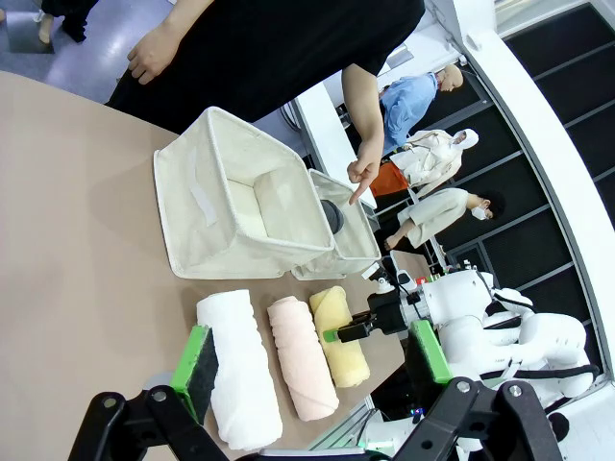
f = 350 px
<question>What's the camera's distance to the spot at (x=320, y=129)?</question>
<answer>1.462 m</answer>
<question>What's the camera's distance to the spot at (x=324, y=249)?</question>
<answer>0.599 m</answer>
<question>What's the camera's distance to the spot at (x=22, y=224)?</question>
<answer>0.288 m</answer>
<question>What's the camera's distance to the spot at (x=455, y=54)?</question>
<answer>3.216 m</answer>
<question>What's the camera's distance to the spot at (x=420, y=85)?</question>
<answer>2.090 m</answer>
